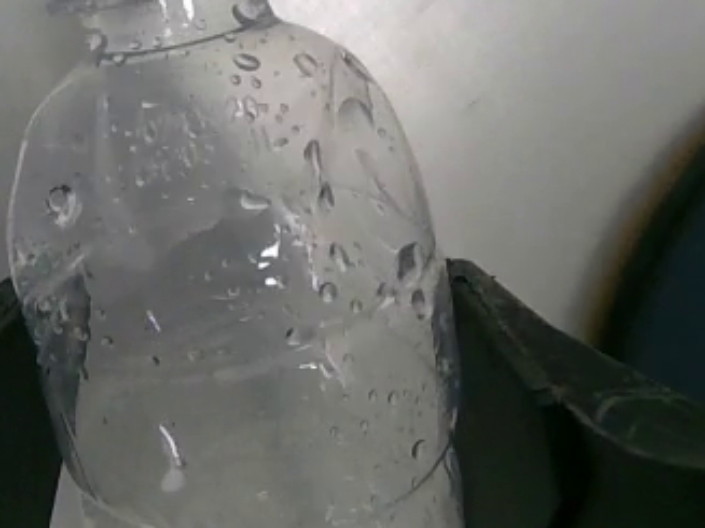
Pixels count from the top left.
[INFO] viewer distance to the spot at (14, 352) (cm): 10.9
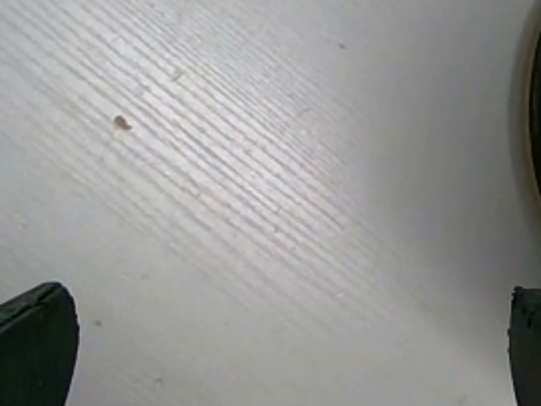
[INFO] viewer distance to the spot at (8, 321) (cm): 12.2
